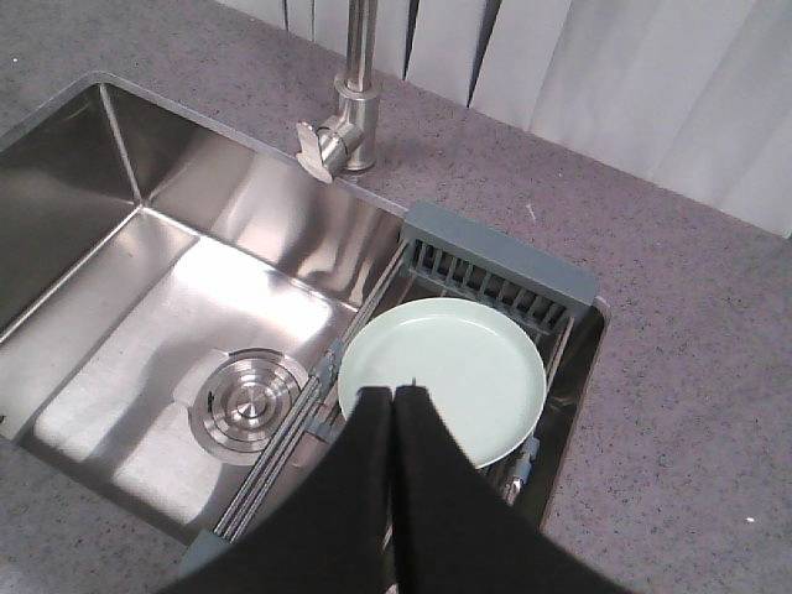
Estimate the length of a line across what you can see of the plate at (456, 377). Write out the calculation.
True size ≈ 17.7 cm
Opposite edges: (354, 338), (541, 409)
Size in pixels = √((541 − 354)² + (409 − 338)²) = 200 px
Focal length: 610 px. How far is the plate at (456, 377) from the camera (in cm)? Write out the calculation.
Distance = focal length × true size ÷ size in pixels = 610 × 17.7 ÷ 200 = 54.0 cm
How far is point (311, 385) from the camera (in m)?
0.505
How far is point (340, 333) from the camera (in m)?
0.737
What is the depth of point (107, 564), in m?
0.397
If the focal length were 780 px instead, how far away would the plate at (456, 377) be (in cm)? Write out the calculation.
Distance = focal length × true size ÷ size in pixels = 780 × 17.7 ÷ 200 = 69.0 cm
